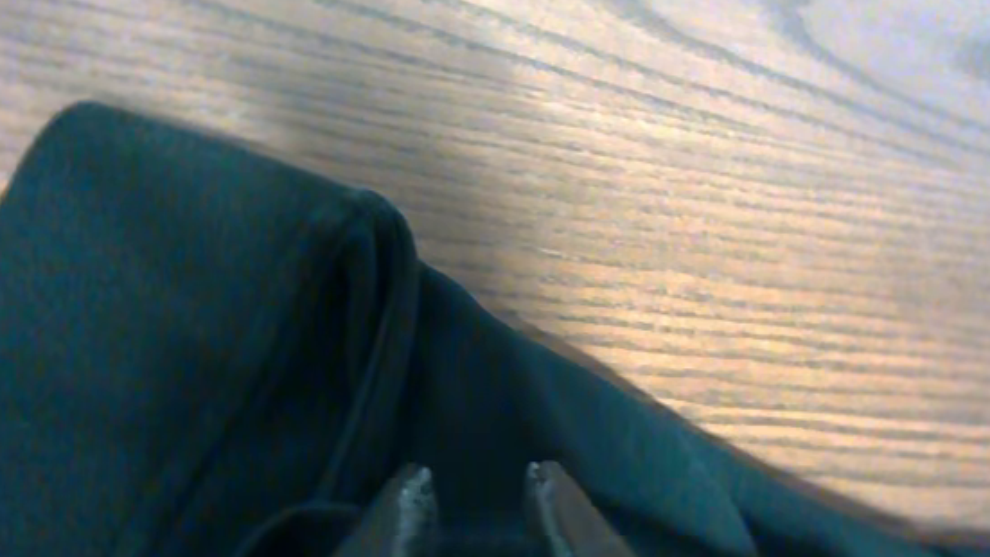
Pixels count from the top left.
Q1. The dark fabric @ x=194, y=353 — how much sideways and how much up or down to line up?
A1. Left: 63 millimetres and up: 1 millimetre.

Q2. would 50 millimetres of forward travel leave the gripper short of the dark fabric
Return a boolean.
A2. False

